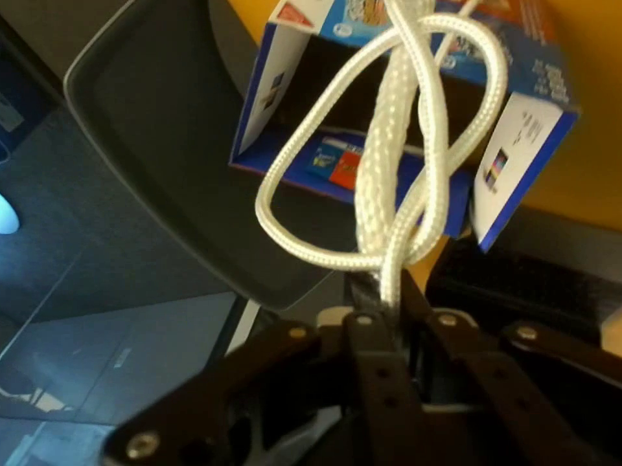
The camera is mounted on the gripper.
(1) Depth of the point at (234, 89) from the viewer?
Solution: about 75.1 cm
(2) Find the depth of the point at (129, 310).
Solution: about 346.2 cm
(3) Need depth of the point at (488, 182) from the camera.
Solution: about 45.2 cm
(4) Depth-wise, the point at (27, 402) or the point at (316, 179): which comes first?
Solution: the point at (316, 179)
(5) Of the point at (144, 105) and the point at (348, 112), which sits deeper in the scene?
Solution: the point at (144, 105)
